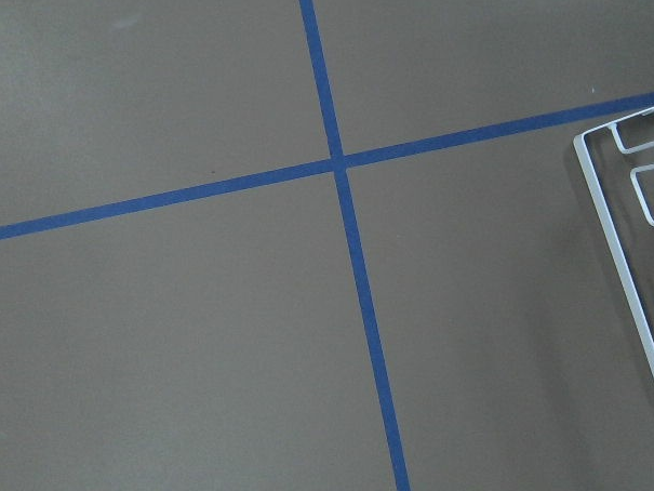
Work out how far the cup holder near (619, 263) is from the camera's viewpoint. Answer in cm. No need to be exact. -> 38 centimeters
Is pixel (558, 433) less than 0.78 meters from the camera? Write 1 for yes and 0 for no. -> 1
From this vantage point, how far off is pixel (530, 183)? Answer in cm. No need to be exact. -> 38 centimeters
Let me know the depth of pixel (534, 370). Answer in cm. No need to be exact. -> 39 centimeters
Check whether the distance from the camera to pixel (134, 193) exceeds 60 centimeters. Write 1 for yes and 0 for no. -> 0
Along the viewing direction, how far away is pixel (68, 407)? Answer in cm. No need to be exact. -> 40 centimeters
